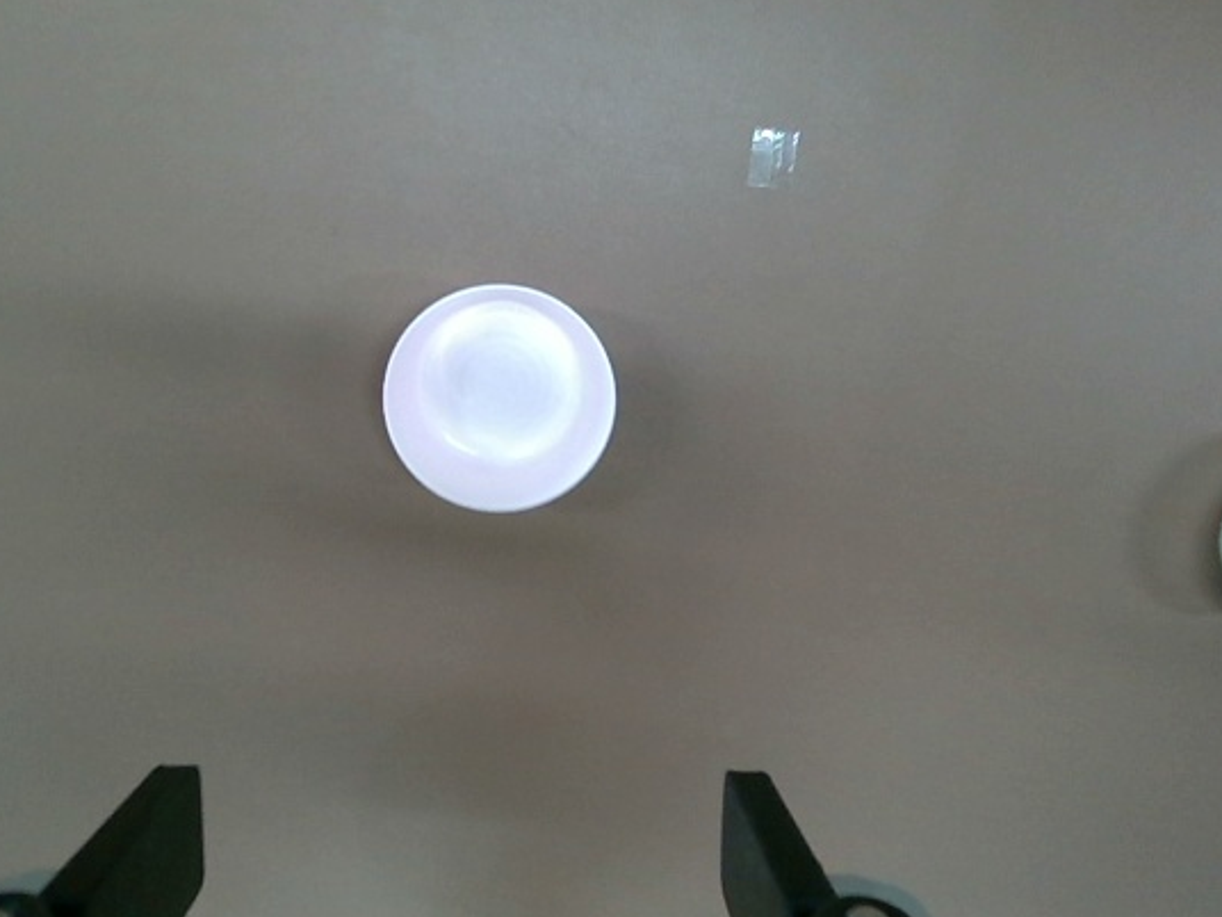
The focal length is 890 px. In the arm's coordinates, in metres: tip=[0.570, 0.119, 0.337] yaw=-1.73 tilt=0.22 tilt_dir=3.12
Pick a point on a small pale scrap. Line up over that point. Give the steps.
Small pale scrap: at (776, 147)
Where the gripper would land: (483, 376)
Gap right in the image ≈ 0.160 m
Gap up in the image ≈ 0.120 m
Image right, in the arm's axes = (cos(yaw), sin(yaw)) = (cos(-1.73), sin(-1.73)) = (-0.159, -0.987)
Image up, in the arm's axes = (-sin(yaw), cos(yaw)) = (0.987, -0.159)
Move = gap right · image right + gap up · image up = 0.160 · (-0.159, -0.987) + 0.120 · (0.987, -0.159) = (0.093, -0.177) m
Target = tip + move = (0.570, 0.119) + (0.093, -0.177) = (0.663, -0.058) m
Length of the move = √(0.093² + (-0.177)²) = 0.200 m
Already lined up (within 0.02 m)? 0.200 ≥ 0.02, so no
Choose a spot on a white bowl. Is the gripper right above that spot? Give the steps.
White bowl: at (498, 384)
Where the gripper would land: (483, 376)
Gap right in the image ≈ 0.008 m
Gap up in the image ≈ -0.005 m
Image right, in the arm's axes = (cos(yaw), sin(yaw)) = (cos(-1.73), sin(-1.73)) = (-0.159, -0.987)
Image up, in the arm's axes = (-sin(yaw), cos(yaw)) = (0.987, -0.159)
Move = gap right · image right + gap up · image up = 0.008 · (-0.159, -0.987) + (-0.005) · (0.987, -0.159) = (-0.006, -0.007) m
Target = tip + move = (0.570, 0.119) + (-0.006, -0.007) = (0.564, 0.112) m
Length of the move = √((-0.006)² + (-0.007)²) = 0.009 m
Lined up (within 0.02 m)? 0.009 < 0.02, so yes
